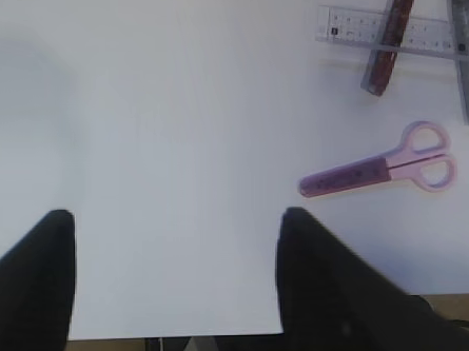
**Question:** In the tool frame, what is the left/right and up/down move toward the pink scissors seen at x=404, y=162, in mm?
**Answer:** Right by 178 mm, down by 110 mm.

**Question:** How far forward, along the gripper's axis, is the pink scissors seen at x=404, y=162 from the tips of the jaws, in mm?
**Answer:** ~259 mm.

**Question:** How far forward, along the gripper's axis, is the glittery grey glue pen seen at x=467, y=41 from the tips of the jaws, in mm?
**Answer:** ~303 mm.

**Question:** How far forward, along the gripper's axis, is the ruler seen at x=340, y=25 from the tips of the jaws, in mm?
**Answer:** ~310 mm.

